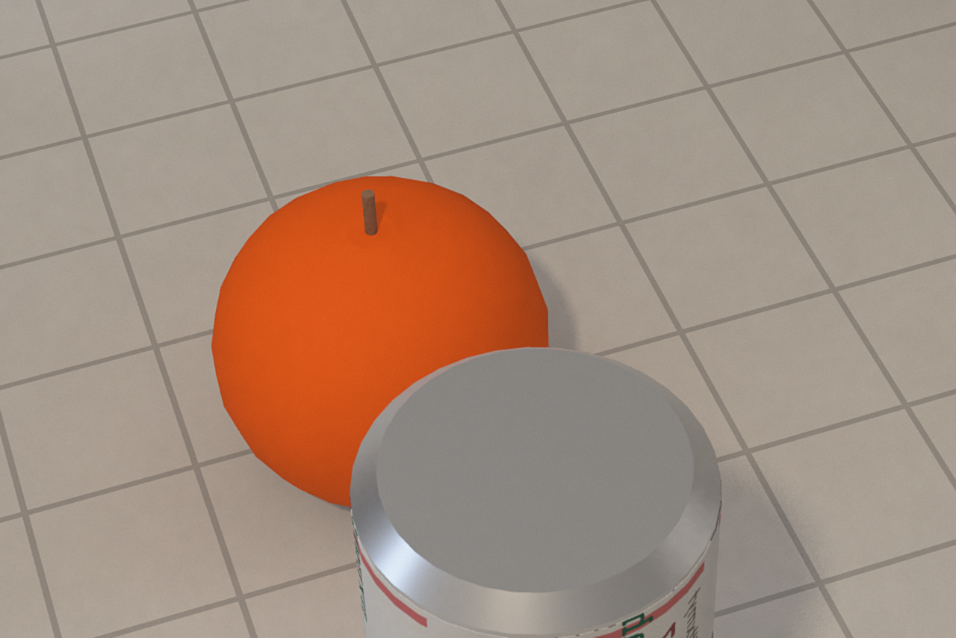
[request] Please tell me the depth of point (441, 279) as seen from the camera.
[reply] 18.4 inches
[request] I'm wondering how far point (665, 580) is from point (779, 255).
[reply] 9.3 inches
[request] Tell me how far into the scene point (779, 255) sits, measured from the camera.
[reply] 21.8 inches
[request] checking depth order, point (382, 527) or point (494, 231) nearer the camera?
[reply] point (382, 527)
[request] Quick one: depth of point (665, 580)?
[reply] 12.9 inches
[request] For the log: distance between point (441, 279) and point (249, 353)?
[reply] 1.6 inches
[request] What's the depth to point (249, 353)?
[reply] 18.6 inches
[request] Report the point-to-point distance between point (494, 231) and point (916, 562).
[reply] 4.3 inches
